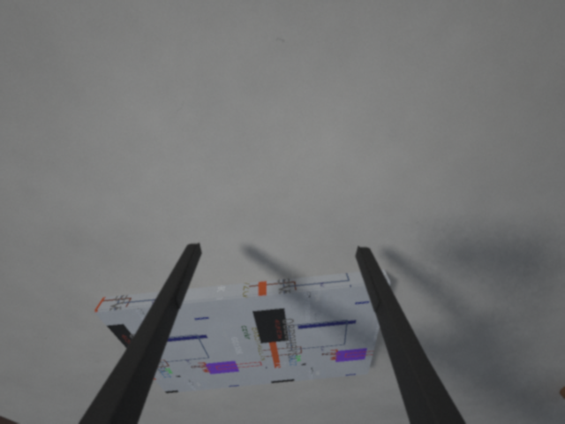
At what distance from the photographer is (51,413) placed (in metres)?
0.269

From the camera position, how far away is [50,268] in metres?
0.148

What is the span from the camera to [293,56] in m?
0.093

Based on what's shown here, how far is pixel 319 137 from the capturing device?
111 mm

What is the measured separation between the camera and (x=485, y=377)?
0.896ft

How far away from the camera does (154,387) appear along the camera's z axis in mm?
245

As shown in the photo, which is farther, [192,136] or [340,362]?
[340,362]

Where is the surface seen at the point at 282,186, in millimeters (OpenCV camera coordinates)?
(0, -13, 124)

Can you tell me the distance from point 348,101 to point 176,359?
0.731ft

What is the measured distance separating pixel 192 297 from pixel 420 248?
0.151m

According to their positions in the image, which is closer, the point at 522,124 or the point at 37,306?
the point at 522,124

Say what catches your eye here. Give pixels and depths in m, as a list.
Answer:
- book (258, 331): 0.178 m

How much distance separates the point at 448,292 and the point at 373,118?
0.152m

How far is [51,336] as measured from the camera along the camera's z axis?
187mm

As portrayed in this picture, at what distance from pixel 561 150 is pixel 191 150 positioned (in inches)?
7.16

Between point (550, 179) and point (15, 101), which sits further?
point (550, 179)

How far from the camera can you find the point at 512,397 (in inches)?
12.37

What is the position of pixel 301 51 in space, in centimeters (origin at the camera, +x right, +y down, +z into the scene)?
(0.7, -6.1, 9.2)
